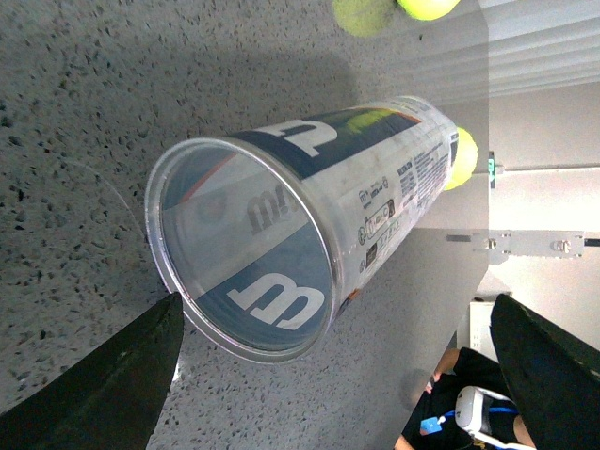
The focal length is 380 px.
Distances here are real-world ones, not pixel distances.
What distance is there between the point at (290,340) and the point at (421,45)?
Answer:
The distance is about 43.2 centimeters.
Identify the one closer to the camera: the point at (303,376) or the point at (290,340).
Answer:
Looks like the point at (290,340).
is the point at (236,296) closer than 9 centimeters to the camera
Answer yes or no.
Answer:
No.
